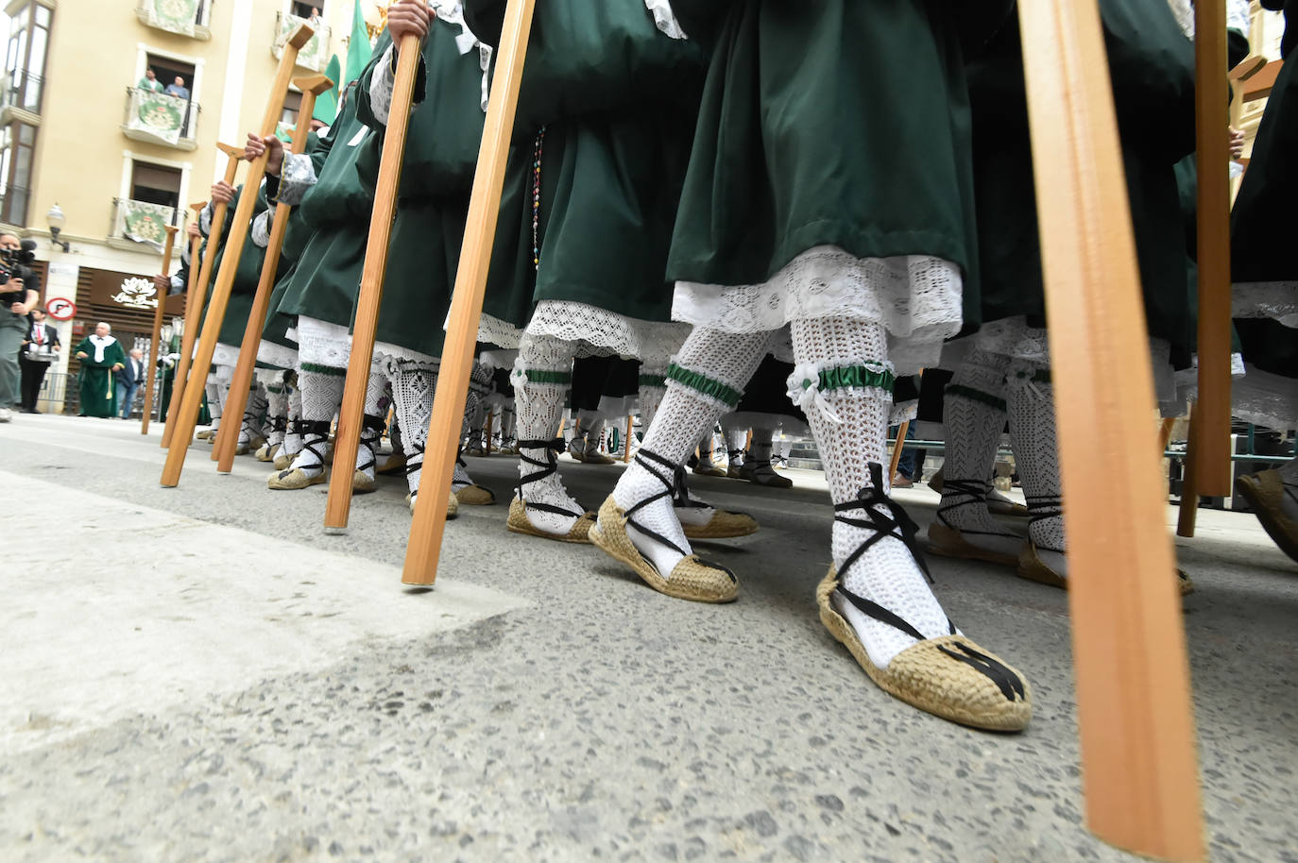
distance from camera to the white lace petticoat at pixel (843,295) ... 3 feet.
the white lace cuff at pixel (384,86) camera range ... 6 feet.
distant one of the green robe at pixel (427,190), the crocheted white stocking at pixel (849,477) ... The green robe.
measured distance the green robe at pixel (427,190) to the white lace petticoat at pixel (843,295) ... 4 feet.
